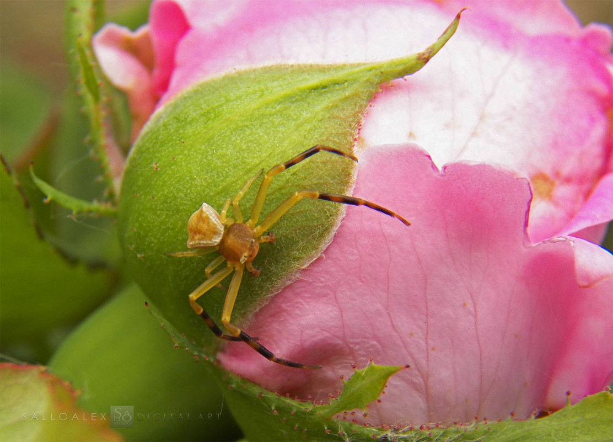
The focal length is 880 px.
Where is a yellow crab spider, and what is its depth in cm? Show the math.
Position in the image: (249, 241)
Edge pixels: (199, 314), (318, 144)
Size in pixels = sqrt((318 - 199)^2 + (314 - 144)^2) = 208 px
Real size: about 1.4 cm
Depth = focal length * real size / size in pixels = 880 * 1.4 / 208 = 5.9 cm
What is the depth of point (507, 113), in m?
0.060
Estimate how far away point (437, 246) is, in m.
0.056
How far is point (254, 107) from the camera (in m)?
0.060
